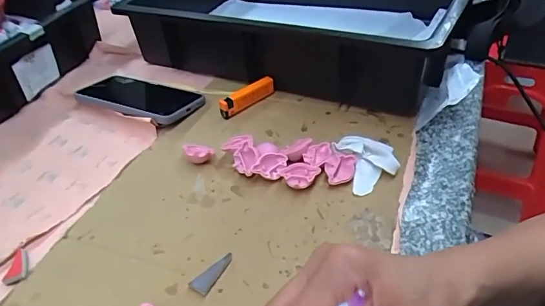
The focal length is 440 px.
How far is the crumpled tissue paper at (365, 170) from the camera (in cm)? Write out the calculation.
Edges: (345, 136), (369, 193)
Real size across the line of sight ≈ 6.1 cm
Size in pixels = √((369 - 345)² + (193 - 136)²) = 62 px
Distance from the camera = focal length · real size / size in pixels = 440 · 6.1 / 62 = 43.3 cm
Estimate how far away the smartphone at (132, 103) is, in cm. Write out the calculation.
Edges: (83, 88), (192, 112)
Real size across the line of sight ≈ 13.9 cm
Size in pixels = √((192 - 83)² + (112 - 88)²) = 112 px
Distance from the camera = focal length · real size / size in pixels = 440 · 13.9 / 112 = 54.6 cm
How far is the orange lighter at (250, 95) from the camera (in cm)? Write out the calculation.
Edges: (220, 111), (273, 81)
Real size across the line of sight ≈ 7.4 cm
Size in pixels = √((273 - 220)² + (111 - 81)²) = 61 px
Distance from the camera = focal length · real size / size in pixels = 440 · 7.4 / 61 = 53.4 cm
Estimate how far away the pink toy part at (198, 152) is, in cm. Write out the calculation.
Edges: (183, 150), (215, 153)
Real size across the line of sight ≈ 3.3 cm
Size in pixels = √((215 - 183)² + (153 - 150)²) = 32 px
Distance from the camera = focal length · real size / size in pixels = 440 · 3.3 / 32 = 45.4 cm
